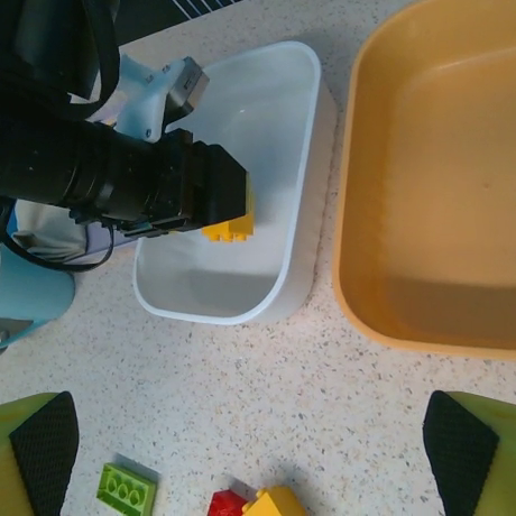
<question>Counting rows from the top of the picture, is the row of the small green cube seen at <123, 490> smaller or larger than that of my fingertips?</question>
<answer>larger</answer>
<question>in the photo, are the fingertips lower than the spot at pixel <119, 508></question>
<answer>no</answer>
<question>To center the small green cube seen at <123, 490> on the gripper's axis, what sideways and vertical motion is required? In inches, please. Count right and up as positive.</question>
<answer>[-4.4, -11.9]</answer>
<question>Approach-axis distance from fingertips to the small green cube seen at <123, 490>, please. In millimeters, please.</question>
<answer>193</answer>
